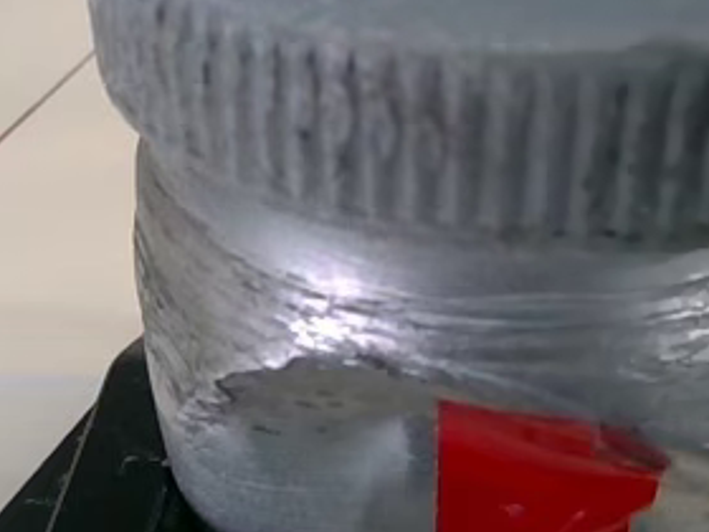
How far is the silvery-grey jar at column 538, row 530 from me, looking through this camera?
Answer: 5.6 cm
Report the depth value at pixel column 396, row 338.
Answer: 5.3 cm
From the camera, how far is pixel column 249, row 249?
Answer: 5.5 cm
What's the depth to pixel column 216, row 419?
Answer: 6.0 cm
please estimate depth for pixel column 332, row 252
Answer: 5.2 cm
